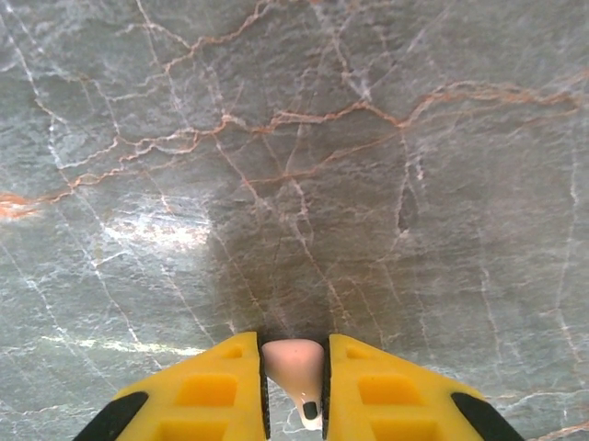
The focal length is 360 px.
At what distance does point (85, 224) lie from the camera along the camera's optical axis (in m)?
0.080

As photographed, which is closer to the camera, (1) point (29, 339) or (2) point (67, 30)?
(2) point (67, 30)

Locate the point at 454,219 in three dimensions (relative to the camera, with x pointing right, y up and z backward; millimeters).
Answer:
(33, 0, -75)

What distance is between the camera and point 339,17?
0.198 ft

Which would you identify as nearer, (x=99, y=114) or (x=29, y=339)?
(x=99, y=114)

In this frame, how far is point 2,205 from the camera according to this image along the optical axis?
0.261 ft

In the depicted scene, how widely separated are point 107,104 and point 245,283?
0.047 m

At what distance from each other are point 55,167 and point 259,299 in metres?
0.053

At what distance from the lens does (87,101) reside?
69 mm

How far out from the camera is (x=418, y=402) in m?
0.063

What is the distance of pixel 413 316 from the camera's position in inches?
3.40

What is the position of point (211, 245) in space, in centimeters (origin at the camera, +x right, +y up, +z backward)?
(-2.0, -0.6, -8.1)

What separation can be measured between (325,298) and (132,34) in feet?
0.219

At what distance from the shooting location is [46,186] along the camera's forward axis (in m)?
0.077

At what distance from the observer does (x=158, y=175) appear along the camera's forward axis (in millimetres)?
74

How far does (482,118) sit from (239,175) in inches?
1.87

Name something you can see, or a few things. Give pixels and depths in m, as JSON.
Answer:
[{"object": "table", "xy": [386, 165], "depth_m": 0.071}, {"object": "pink bud", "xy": [293, 368], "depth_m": 0.088}]
